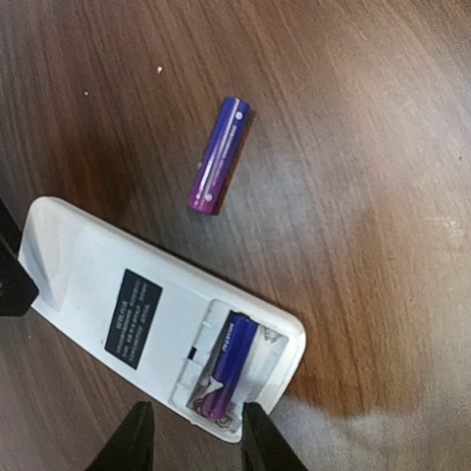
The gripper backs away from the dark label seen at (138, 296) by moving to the right.
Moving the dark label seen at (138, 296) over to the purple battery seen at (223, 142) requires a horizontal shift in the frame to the right.
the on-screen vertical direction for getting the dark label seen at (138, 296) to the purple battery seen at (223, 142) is up
